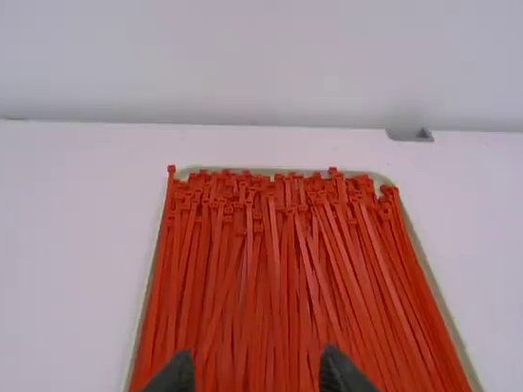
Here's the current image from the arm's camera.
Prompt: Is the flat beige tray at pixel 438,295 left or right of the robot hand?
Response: Right

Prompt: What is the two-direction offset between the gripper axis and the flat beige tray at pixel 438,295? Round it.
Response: 16 cm to the right and 13 cm down

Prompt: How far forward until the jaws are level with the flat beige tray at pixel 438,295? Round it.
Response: 20 cm

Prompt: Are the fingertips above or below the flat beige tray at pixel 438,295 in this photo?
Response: Below

